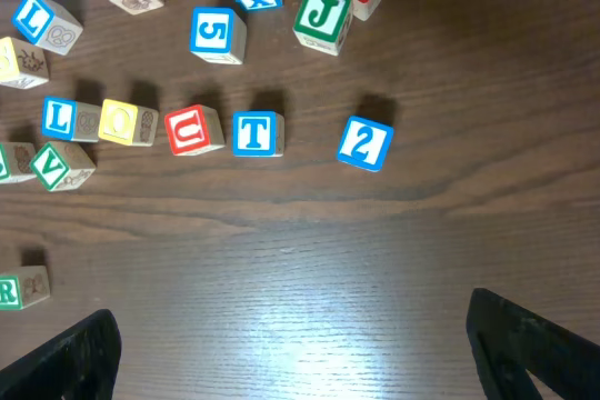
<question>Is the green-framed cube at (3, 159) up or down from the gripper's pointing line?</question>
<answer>down</answer>
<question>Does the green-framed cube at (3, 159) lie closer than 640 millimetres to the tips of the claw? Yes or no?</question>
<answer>Yes</answer>
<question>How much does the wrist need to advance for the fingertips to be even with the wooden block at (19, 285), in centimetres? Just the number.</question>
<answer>17.5</answer>
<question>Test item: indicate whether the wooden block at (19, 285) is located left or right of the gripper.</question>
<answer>left</answer>
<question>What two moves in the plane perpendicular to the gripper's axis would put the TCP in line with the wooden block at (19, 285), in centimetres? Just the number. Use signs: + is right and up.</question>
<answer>-22.6, -12.4</answer>
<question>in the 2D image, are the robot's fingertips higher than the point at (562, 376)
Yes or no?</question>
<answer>Yes</answer>
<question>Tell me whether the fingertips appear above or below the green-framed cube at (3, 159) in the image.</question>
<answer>Below</answer>
